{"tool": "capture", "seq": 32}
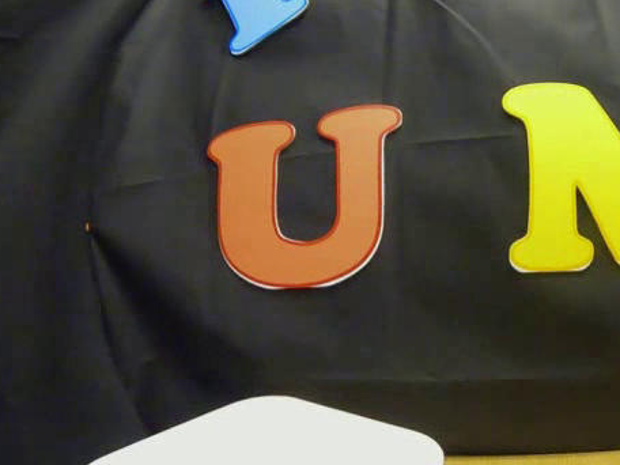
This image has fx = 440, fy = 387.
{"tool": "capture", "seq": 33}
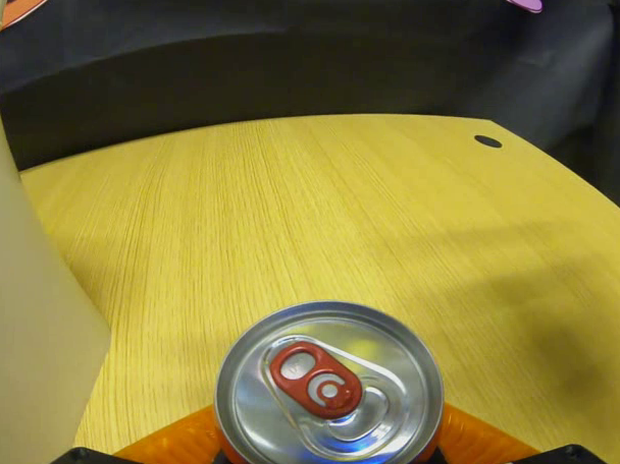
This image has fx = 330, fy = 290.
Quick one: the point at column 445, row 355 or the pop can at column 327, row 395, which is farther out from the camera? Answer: point at column 445, row 355
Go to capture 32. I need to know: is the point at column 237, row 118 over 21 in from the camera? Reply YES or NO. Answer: YES
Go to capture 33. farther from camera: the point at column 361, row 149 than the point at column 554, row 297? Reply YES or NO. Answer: YES
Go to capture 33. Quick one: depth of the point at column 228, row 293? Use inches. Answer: 9.0
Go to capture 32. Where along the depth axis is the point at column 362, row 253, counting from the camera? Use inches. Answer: 22.7
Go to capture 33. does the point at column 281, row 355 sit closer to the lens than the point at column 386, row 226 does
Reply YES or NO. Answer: YES
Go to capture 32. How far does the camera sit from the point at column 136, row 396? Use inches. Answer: 28.2
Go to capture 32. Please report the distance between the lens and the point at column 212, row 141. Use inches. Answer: 27.4
